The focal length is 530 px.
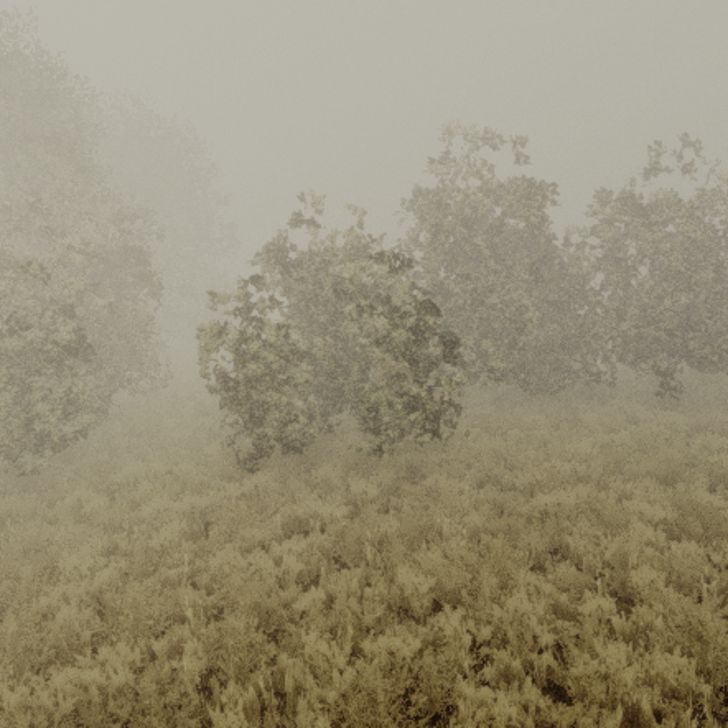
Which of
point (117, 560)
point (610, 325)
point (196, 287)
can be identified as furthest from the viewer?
point (196, 287)

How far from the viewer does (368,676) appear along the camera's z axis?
14.2 feet

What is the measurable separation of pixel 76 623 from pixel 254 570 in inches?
80.3

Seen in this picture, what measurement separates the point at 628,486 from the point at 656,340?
799 cm

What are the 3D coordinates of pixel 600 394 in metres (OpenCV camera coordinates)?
(6.89, 0.87, 16.10)

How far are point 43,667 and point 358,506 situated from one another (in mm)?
5184

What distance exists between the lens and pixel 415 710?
443 centimetres

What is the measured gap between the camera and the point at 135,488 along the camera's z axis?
1014cm

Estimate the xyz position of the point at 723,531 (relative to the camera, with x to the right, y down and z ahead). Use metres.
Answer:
(4.83, 2.24, 7.58)

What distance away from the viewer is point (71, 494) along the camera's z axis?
9364mm

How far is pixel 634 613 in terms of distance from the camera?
5.73 meters

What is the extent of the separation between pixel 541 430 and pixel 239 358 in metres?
7.32

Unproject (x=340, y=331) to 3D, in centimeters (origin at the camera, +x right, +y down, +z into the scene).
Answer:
(-57, -73, 1180)

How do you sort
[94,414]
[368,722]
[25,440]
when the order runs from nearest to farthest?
1. [368,722]
2. [25,440]
3. [94,414]

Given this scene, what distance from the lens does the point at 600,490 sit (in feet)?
31.0

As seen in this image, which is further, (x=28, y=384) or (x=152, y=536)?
(x=28, y=384)

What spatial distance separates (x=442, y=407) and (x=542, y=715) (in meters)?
6.28

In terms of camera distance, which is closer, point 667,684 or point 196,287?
point 667,684

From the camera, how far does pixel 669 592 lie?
609 cm

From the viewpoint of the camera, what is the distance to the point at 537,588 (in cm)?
678

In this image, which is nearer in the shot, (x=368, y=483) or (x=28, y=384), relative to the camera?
(x=368, y=483)

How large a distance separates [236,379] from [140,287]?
31.4ft

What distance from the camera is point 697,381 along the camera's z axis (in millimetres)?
17533
